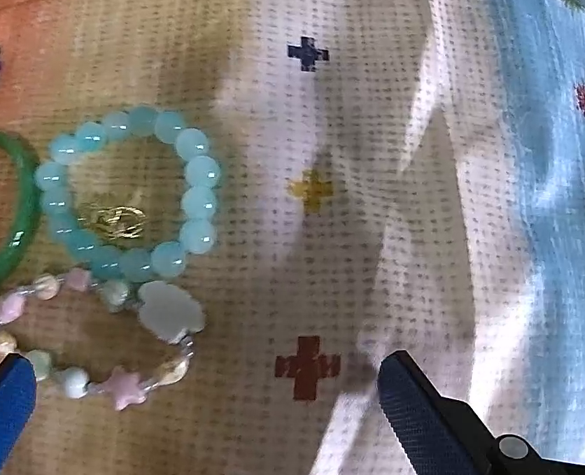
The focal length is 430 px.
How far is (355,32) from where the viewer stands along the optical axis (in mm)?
161

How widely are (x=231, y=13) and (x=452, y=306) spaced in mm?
140

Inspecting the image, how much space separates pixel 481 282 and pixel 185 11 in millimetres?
157

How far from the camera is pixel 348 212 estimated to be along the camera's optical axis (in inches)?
5.60

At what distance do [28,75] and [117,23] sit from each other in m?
0.05

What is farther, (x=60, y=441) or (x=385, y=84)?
(x=385, y=84)

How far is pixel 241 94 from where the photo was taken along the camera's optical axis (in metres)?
0.15

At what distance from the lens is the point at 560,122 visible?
0.16 m

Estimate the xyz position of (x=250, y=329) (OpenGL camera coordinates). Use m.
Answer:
(-0.013, -0.029, -0.131)

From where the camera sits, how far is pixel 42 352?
123 mm

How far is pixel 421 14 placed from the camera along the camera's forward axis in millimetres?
162

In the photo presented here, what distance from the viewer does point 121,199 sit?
14.1 centimetres

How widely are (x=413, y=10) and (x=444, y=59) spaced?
0.089 feet

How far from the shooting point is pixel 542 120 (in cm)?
15.7

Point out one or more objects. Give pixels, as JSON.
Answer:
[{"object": "pastel charm bracelet", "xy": [171, 307]}, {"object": "light-blue bracelet", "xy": [199, 206]}]

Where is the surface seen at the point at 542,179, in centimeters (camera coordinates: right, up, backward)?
(10.2, 2.3, -15.1)

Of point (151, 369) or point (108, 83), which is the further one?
point (108, 83)
